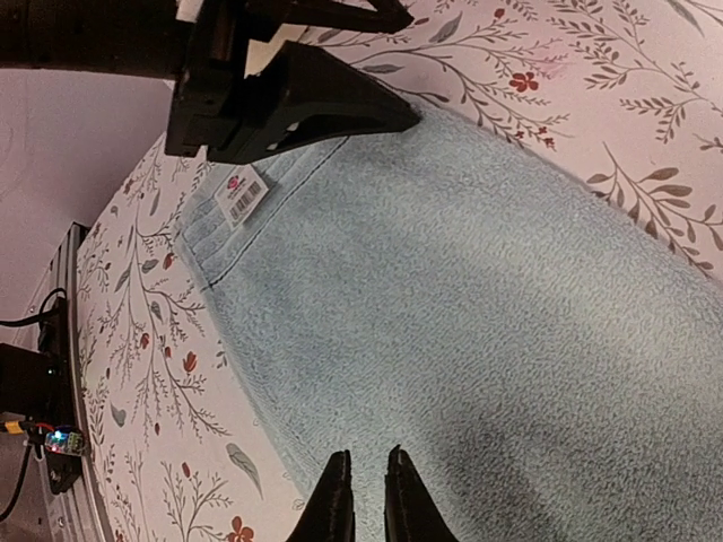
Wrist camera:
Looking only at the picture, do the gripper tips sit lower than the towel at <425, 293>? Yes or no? yes
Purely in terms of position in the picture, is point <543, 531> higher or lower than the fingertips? lower
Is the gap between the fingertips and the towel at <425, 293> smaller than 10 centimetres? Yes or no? yes
